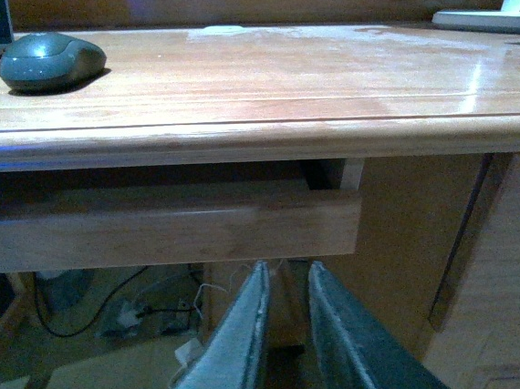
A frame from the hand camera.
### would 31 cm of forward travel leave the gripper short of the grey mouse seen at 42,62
nope

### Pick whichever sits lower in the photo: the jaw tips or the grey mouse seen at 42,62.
the jaw tips

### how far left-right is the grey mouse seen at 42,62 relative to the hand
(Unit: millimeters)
left 164

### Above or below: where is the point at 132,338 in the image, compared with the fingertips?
below

